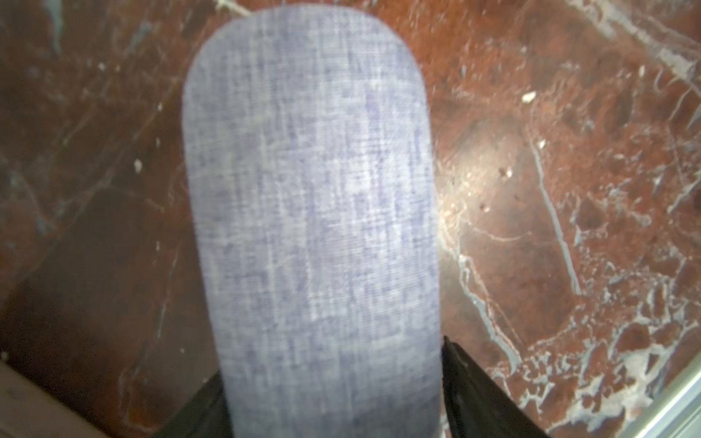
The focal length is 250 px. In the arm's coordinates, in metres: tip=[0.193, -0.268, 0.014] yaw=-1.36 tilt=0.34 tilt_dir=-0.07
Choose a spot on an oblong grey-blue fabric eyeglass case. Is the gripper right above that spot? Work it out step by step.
Oblong grey-blue fabric eyeglass case: pixel (310, 228)
Spot straight below the gripper: (348, 346)
Error right in the picture ≈ -0.012 m
Error up in the picture ≈ 0.054 m
Picture right, in the arm's axes = (cos(yaw), sin(yaw)) = (cos(-1.36), sin(-1.36)) = (0.209, -0.978)
Picture up, in the arm's axes = (-sin(yaw), cos(yaw)) = (0.978, 0.209)
Move = error right × picture right + error up × picture up = -0.012 × (0.209, -0.978) + 0.054 × (0.978, 0.209) = (0.050, 0.023) m
New position = tip + move = (0.193, -0.268) + (0.050, 0.023) = (0.243, -0.245) m
Distance to move = √(0.050² + 0.023²) = 0.055 m
Lined up (within 0.02 m)? 0.055 ≥ 0.02, so no
